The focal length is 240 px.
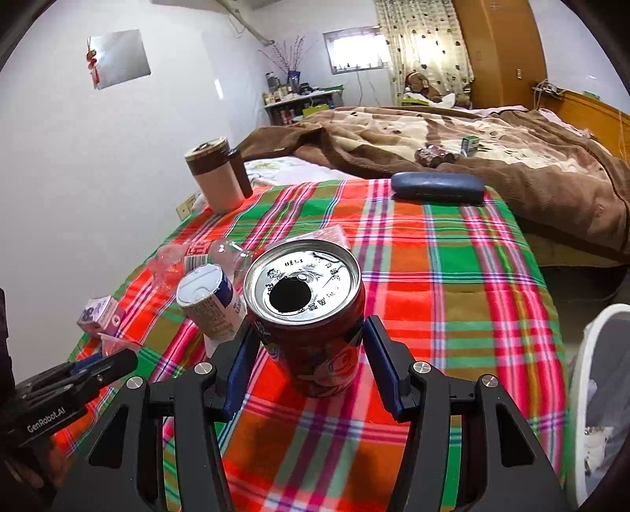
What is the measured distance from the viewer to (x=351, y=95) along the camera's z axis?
2135mm

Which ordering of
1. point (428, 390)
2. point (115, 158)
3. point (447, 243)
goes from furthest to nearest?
point (115, 158), point (447, 243), point (428, 390)

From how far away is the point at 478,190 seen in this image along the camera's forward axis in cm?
27.2

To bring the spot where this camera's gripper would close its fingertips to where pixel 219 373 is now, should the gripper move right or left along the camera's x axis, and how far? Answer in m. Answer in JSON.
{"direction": "left", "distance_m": 0.031}

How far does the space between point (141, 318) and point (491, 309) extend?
0.381 m

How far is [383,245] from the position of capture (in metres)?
0.258

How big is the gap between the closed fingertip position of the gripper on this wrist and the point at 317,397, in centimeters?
6.1

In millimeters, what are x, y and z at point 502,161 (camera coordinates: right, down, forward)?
(595, -309, 519)

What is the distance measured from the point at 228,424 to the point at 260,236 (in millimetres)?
247

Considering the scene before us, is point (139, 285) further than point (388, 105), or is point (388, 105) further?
point (388, 105)

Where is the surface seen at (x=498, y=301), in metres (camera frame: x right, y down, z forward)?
(0.163, 0.035, 0.160)

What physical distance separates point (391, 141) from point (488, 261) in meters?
0.707

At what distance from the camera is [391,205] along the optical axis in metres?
0.318

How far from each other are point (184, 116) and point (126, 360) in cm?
161.4

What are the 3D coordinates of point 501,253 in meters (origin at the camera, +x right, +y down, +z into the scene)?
(0.204, -0.009, 0.198)

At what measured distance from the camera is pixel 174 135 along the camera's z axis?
1172 millimetres

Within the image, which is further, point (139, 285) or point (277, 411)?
point (139, 285)

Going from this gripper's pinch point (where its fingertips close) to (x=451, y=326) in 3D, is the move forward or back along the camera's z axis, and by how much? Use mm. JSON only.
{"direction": "forward", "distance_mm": 33}

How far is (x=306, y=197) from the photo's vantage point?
0.392m

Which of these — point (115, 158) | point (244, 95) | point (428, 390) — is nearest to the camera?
point (428, 390)

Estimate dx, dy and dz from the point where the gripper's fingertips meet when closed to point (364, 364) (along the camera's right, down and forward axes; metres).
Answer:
(0.039, 0.038, 0.032)

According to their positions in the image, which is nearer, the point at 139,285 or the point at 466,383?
the point at 466,383

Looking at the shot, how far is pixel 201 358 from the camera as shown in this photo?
19.5 centimetres

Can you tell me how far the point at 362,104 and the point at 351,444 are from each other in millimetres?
2778

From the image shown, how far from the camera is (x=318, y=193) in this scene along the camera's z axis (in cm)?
39.5

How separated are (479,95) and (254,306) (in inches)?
104.98

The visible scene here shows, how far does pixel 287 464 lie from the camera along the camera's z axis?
114 millimetres
